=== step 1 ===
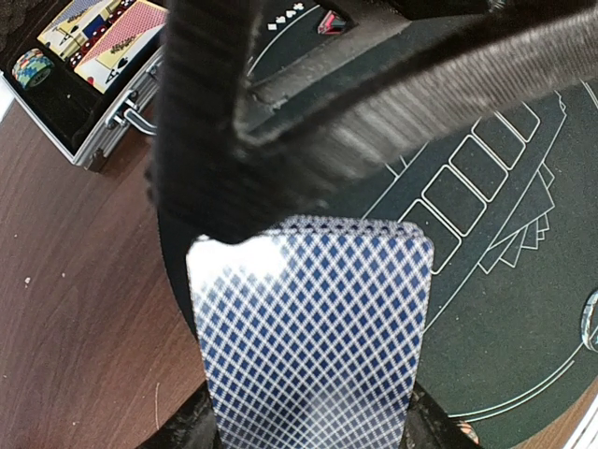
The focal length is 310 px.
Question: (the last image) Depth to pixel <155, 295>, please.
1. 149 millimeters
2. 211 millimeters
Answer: 2

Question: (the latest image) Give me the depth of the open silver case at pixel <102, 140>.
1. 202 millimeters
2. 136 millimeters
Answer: 1

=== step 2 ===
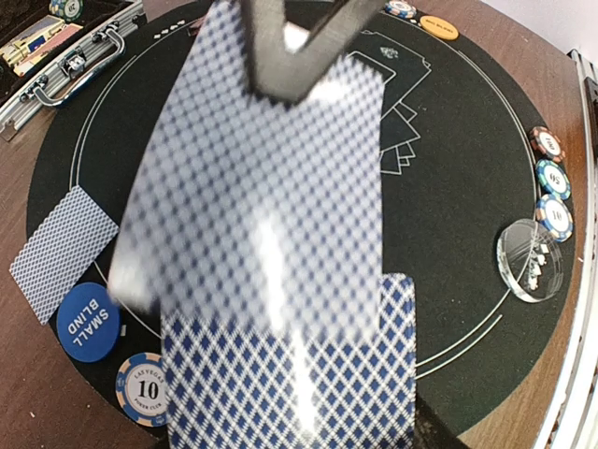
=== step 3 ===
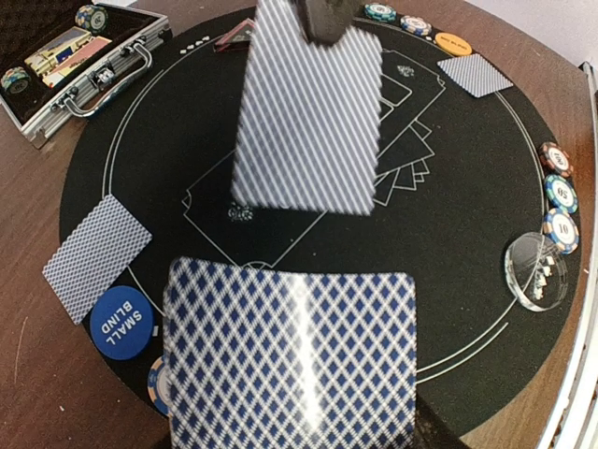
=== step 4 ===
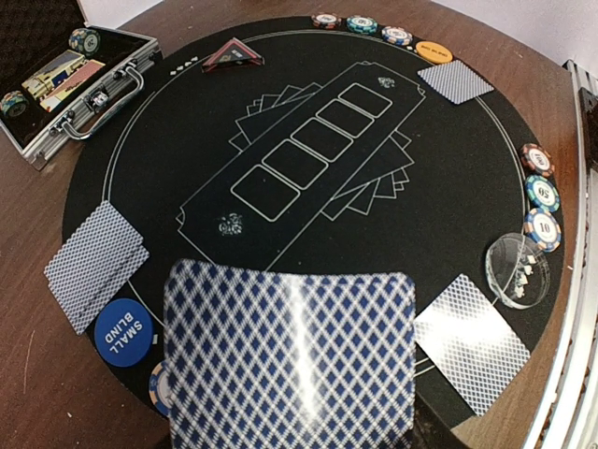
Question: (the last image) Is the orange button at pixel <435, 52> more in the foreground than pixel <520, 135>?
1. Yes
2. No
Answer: 2

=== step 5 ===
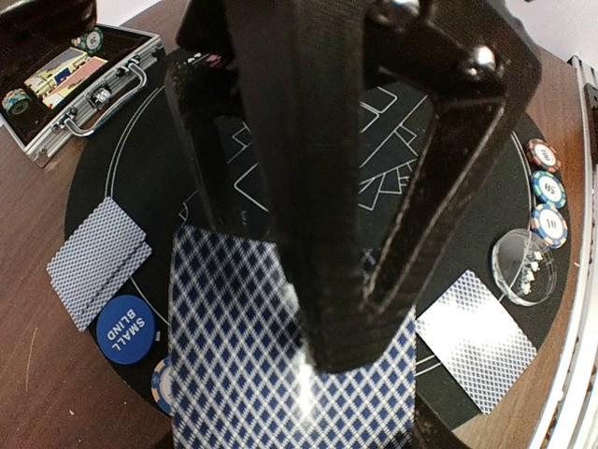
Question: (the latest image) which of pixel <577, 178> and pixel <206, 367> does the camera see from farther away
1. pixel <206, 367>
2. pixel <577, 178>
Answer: 2

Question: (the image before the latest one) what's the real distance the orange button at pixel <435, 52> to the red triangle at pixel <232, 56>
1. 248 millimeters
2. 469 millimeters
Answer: 1

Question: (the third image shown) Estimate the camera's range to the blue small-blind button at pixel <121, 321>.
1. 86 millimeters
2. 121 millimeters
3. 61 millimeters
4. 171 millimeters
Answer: 4

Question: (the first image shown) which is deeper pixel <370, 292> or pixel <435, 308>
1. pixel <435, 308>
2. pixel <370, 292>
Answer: 1

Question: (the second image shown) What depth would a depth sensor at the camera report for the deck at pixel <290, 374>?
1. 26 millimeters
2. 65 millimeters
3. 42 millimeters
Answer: 2

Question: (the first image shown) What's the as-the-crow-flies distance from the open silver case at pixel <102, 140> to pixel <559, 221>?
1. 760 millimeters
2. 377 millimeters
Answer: 2

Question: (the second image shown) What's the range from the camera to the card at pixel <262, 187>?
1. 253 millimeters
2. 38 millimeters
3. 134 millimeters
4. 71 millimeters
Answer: 4

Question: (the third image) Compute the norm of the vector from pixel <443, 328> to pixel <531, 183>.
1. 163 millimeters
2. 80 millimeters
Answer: 1

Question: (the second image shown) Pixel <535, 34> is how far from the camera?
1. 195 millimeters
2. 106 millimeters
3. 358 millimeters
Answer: 3

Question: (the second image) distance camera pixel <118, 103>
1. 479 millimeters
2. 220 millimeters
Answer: 2

